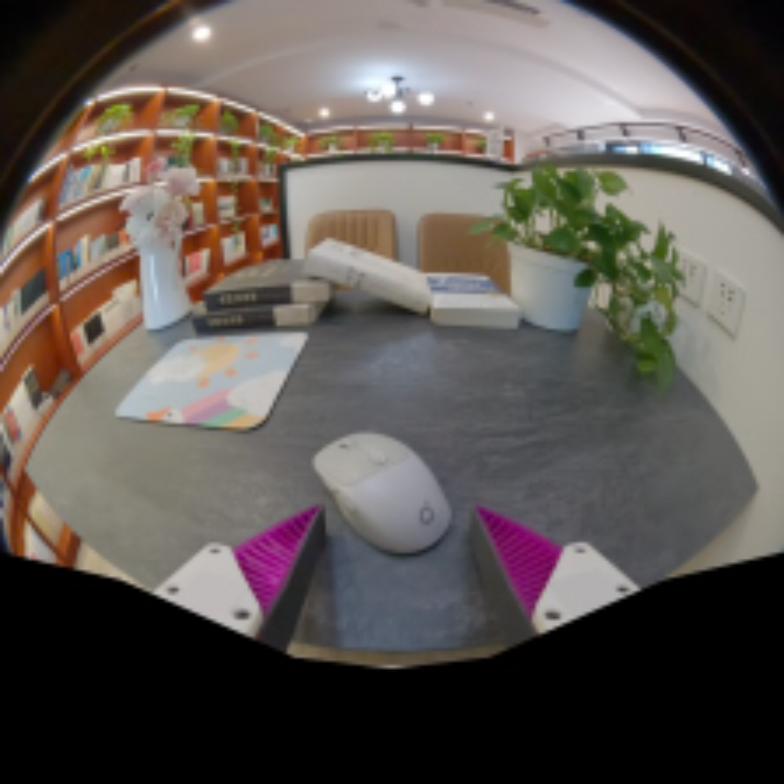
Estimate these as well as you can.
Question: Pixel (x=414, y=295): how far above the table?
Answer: 3.6 cm

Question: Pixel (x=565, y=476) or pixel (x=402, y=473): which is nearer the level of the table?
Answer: pixel (x=565, y=476)

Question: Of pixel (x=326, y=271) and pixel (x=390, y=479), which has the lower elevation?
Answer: pixel (x=390, y=479)

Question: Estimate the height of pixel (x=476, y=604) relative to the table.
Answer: 0.0 cm

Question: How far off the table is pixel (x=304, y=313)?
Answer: 2.0 cm

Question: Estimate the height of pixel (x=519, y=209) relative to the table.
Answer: 18.9 cm

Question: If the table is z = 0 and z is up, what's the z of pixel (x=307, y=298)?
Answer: 3.9 cm

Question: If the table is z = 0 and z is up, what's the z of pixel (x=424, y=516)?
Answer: 2.3 cm

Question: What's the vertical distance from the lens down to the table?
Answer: 18.8 cm

